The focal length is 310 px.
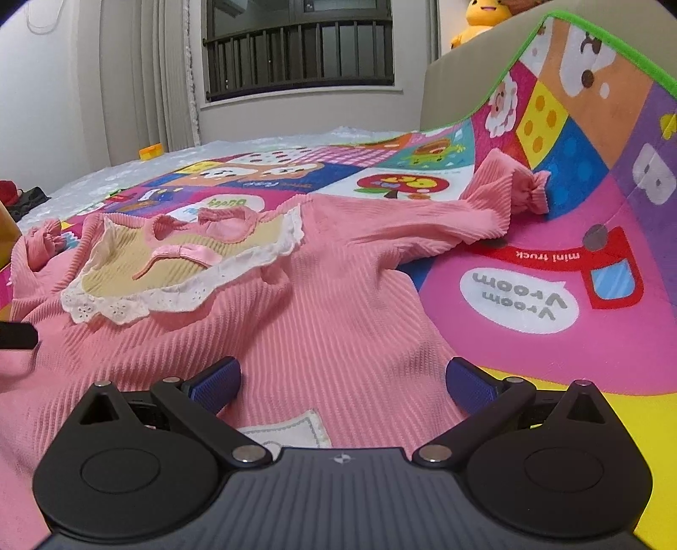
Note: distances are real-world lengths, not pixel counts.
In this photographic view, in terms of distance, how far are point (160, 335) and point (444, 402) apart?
0.136 m

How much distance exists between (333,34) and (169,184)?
197.3 cm

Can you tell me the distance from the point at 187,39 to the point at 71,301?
249.3 centimetres

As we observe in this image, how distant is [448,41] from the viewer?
0.965 meters

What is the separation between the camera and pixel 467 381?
10.8 centimetres

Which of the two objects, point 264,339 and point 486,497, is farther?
point 264,339

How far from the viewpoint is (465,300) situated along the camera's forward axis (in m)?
0.187

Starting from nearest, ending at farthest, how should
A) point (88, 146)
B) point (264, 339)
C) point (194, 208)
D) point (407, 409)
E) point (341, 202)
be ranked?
point (407, 409), point (264, 339), point (341, 202), point (194, 208), point (88, 146)

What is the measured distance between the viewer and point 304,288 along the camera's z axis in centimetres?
17.2

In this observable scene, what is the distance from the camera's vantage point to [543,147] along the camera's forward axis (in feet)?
0.958

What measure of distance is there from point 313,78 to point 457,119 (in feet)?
5.465

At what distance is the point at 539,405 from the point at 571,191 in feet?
0.883

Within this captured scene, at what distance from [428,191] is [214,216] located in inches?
10.25

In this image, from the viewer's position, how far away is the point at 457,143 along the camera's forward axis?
535 millimetres

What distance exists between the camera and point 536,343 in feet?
0.496

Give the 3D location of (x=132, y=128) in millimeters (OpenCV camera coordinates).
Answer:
(-1554, -1168, 1727)

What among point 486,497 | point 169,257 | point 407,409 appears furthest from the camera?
point 169,257

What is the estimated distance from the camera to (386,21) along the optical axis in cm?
155.1

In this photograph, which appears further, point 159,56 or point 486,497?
point 159,56

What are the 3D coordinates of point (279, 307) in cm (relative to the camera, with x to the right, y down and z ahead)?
(-3.2, 1.1, 16.1)

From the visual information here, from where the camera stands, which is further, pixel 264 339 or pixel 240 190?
pixel 240 190

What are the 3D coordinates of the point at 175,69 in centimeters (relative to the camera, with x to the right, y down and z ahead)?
(-122.0, -159.1, 165.5)

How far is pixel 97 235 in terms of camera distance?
239 mm
